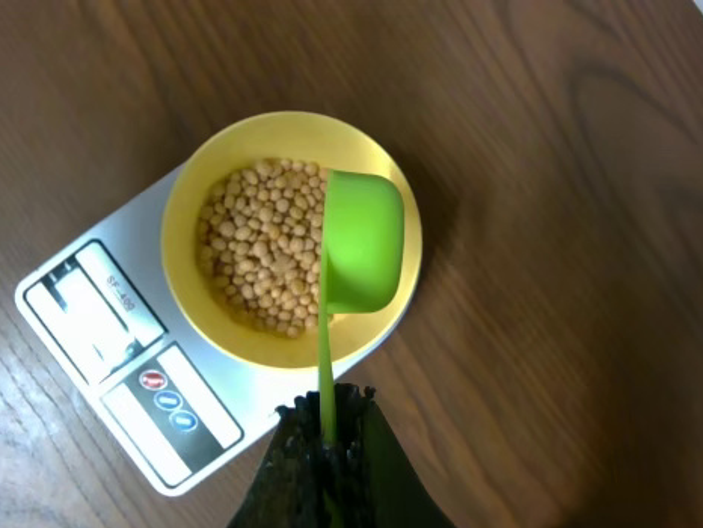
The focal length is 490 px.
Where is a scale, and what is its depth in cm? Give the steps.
Location: (181, 400)
Endpoints: (91, 228), (246, 447)
Size in the image = sqrt((246 - 91)^2 + (447 - 228)^2) = 268 px
True size: about 15.2 cm
Distance from the camera = focal length * true size / size in the image = 490 * 15.2 / 268 = 27.8 cm
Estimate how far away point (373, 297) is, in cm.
13.3
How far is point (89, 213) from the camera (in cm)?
29.6
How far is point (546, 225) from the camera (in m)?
0.328
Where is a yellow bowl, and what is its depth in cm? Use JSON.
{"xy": [296, 135], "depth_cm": 24.1}
